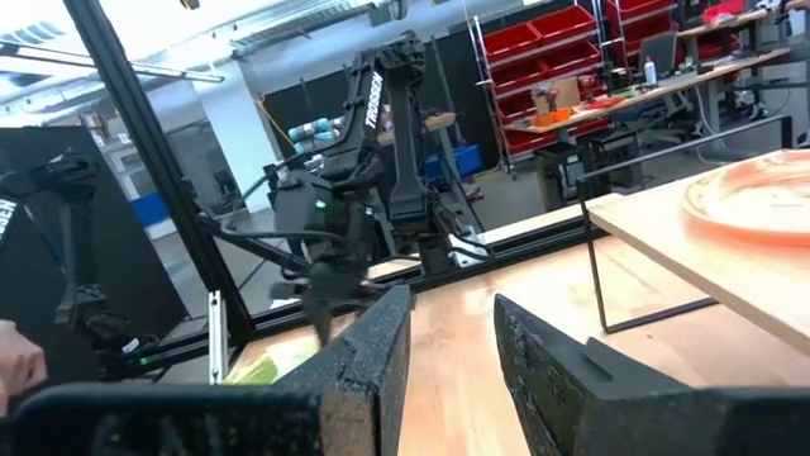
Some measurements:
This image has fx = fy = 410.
fingertip distance (the orange plate at (747, 203)): 31.7 cm
